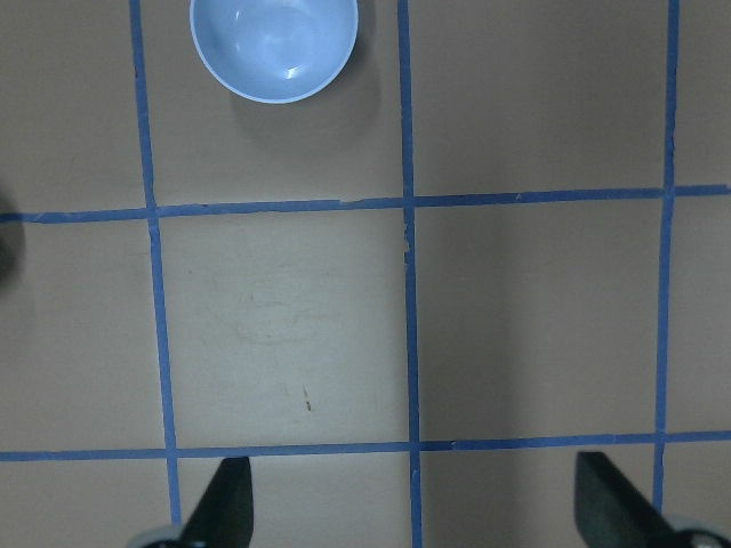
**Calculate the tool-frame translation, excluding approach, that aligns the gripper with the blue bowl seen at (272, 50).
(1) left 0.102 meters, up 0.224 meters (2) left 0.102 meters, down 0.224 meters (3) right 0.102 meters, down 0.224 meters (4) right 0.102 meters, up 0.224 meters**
1

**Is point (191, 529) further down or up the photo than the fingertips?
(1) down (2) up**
1

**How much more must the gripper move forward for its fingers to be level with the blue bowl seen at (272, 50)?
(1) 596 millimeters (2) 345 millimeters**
2

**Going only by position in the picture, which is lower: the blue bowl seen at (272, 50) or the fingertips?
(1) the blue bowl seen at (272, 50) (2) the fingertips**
2

